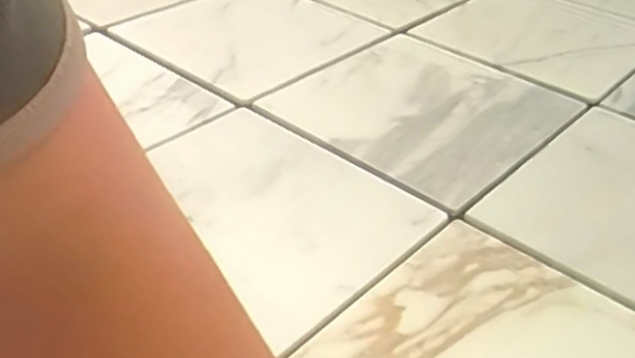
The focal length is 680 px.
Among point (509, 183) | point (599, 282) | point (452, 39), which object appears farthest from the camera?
point (452, 39)

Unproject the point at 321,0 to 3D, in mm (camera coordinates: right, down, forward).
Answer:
(7, -285, 1082)

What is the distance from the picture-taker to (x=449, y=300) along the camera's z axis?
1.884ft

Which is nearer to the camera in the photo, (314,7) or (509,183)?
(509,183)

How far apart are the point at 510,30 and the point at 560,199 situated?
1.295ft

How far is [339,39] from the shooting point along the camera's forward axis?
3.275 ft

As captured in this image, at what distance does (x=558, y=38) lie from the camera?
0.981 m

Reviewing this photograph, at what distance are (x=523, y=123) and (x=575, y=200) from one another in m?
0.145

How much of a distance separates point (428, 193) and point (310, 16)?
487 millimetres

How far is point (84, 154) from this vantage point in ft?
0.564

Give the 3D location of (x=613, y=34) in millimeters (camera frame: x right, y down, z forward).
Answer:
(443, -217, 1004)

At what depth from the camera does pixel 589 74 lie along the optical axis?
0.903m

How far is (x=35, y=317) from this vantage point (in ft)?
0.565

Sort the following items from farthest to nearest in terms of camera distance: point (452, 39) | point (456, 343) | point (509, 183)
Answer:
point (452, 39), point (509, 183), point (456, 343)

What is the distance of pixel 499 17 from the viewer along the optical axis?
40.50 inches

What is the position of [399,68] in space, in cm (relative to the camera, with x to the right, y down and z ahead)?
(11.0, -14.9, 91.5)

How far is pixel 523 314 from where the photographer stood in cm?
56.3

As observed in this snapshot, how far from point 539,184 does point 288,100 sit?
309mm

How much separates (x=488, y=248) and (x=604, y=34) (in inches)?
21.39

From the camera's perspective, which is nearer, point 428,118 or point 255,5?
point 428,118

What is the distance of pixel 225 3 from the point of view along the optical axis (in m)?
1.083

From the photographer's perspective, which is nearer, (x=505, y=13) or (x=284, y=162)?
(x=284, y=162)

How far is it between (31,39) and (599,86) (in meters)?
0.844
